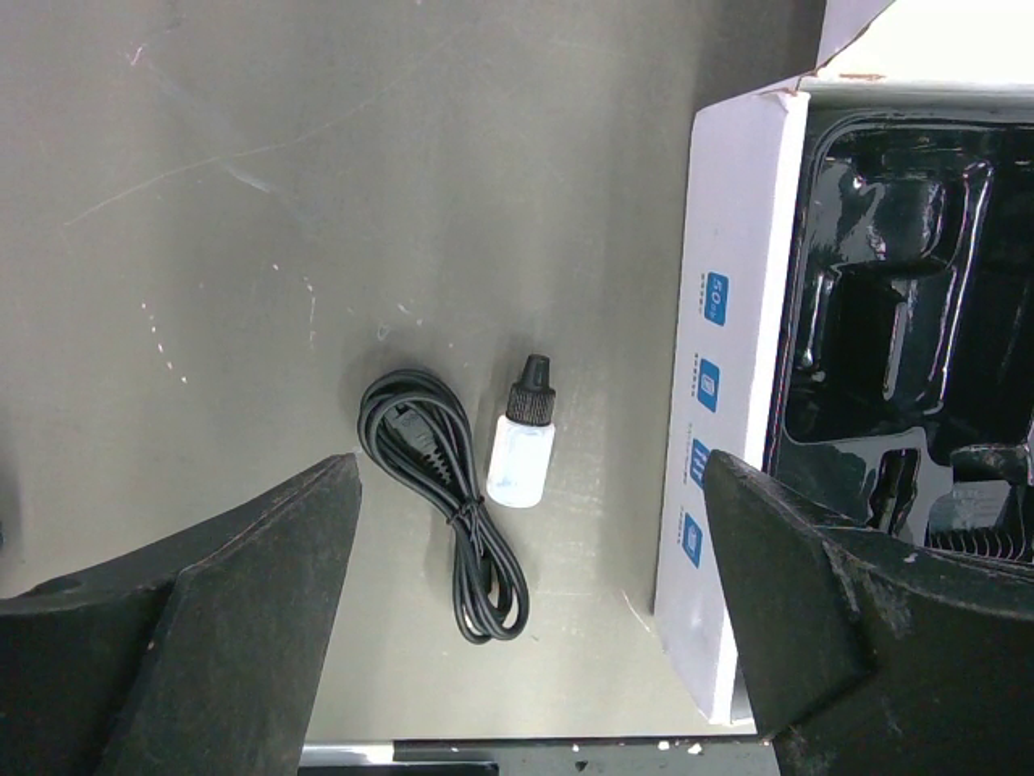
Could you tell me how long the small bottle is in the real world in cm? Leave out the unit. 5.4
What depth would a depth sensor at the camera report for the white box in cm? Leave out the unit. 15.3
Does a 1 centimetre opening suffice to grasp the small bottle across its width? No
